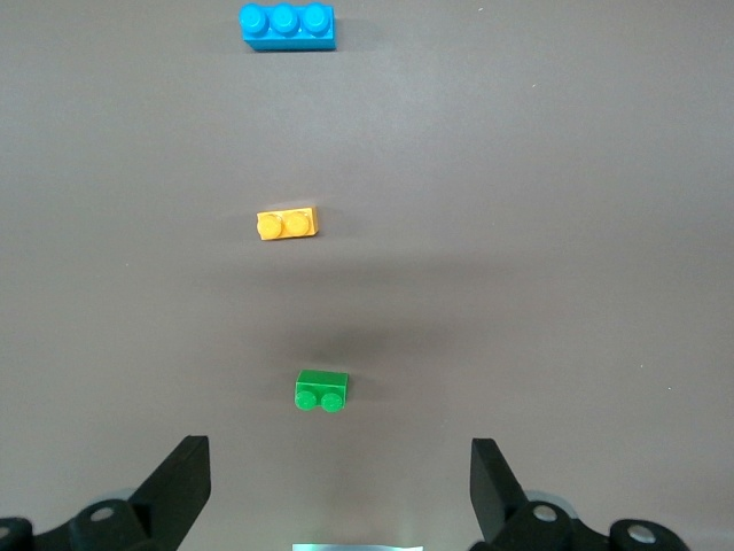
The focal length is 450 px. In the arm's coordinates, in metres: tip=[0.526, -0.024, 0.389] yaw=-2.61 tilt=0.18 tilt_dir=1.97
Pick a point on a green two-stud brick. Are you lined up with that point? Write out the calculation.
Green two-stud brick: pixel (322, 392)
Spot straight below the gripper: (369, 244)
Error right in the picture ≈ -0.060 m
Error up in the picture ≈ -0.176 m
Picture right, in the arm's axes = (cos(yaw), sin(yaw)) = (cos(-2.61), sin(-2.61)) = (-0.862, -0.507)
Picture up, in the arm's axes = (-sin(yaw), cos(yaw)) = (0.507, -0.862)
Move = error right × picture right + error up × picture up = -0.060 × (-0.862, -0.507) + (-0.176) × (0.507, -0.862) = (-0.038, 0.182) m
New position = tip + move = (0.526, -0.024) + (-0.038, 0.182) = (0.488, 0.158) m
Distance to move = √((-0.038)² + 0.182²) = 0.186 m
Lined up (within 0.02 m)? 0.186 ≥ 0.02, so no
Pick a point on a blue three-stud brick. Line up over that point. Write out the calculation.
Blue three-stud brick: pixel (288, 23)
Spot straight below the gripper: (369, 244)
Error right in the picture ≈ -0.074 m
Error up in the picture ≈ 0.234 m
Picture right, in the arm's axes = (cos(yaw), sin(yaw)) = (cos(-2.61), sin(-2.61)) = (-0.862, -0.507)
Picture up, in the arm's axes = (-sin(yaw), cos(yaw)) = (0.507, -0.862)
Move = error right × picture right + error up × picture up = -0.074 × (-0.862, -0.507) + 0.234 × (0.507, -0.862) = (0.182, -0.164) m
New position = tip + move = (0.526, -0.024) + (0.182, -0.164) = (0.708, -0.188) m
Distance to move = √(0.182² + (-0.164)²) = 0.245 m
Lined up to begin with (within 0.02 m)? 0.245 ≥ 0.02, so no
